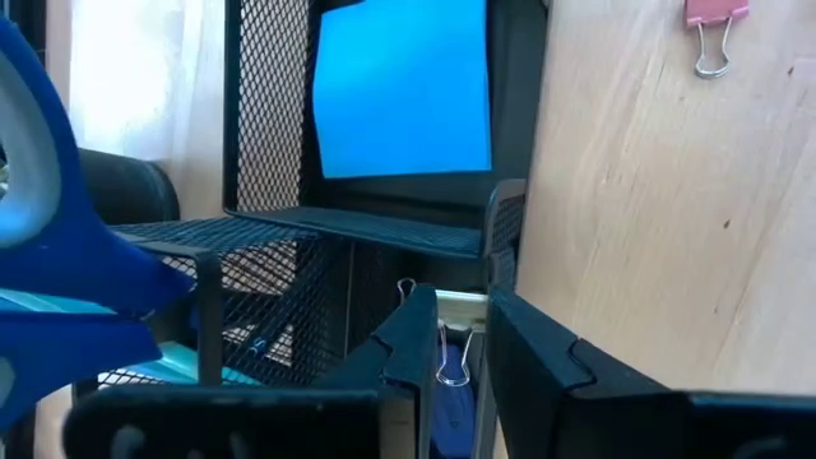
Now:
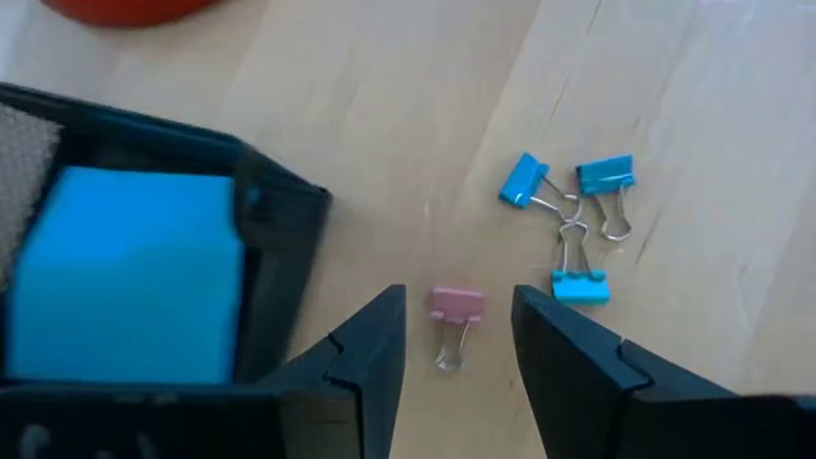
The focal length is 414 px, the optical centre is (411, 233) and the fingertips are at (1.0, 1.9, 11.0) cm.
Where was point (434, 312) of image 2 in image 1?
[690, 19]
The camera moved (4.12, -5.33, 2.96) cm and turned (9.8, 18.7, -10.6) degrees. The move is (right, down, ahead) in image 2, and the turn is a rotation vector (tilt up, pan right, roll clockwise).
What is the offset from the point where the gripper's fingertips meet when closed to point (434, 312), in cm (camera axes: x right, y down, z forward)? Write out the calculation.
In image 1: (690, 19)
Lens distortion: small
With the camera's turn undone = (690, 19) rotated by (-9.8, -18.7, 10.6) degrees = (536, 158)
Disparity in y = 158 - 312 = -154 px
Pixels from centre = 158 - 233 = -75 px
Depth = (focal length * move down - pixels from centre * move ahead) / disparity = (414 * (-5.33) - (-75) * 2.96) / (-154) = (-2206.62 - (-222)) / (-154) = -1984.62 / (-154) = 12.9 cm
Right of the camera = (x - centre x) * depth / focal length = (434 - 411) * 12.9 / 414 = 0.7 cm
Down from the camera = (y - centre y) * depth / focal length = (312 - 233) * 12.9 / 414 = 2.5 cm
From the fingertips = (right, down, depth) - fingertips = (0.7, 2.5, 12.9) - (1.0, 1.9, 11.0) = (-0.3, 0.6, 1.9) cm
Would the fingertips close on that exact spot? no
